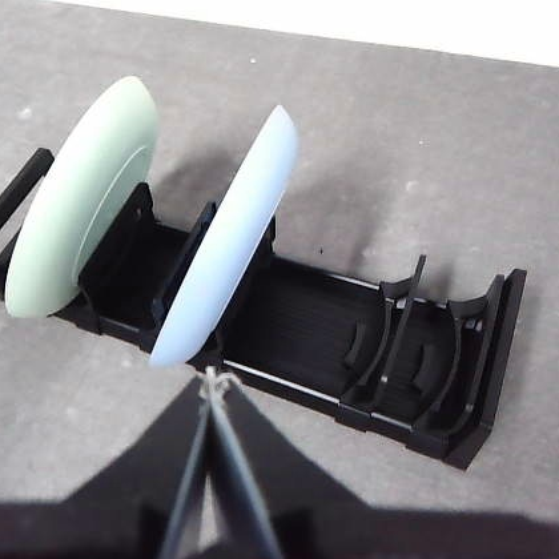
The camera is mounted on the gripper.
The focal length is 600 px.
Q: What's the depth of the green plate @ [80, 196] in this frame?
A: Estimated at 37 cm.
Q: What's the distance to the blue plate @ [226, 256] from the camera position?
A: 32 cm from the camera.
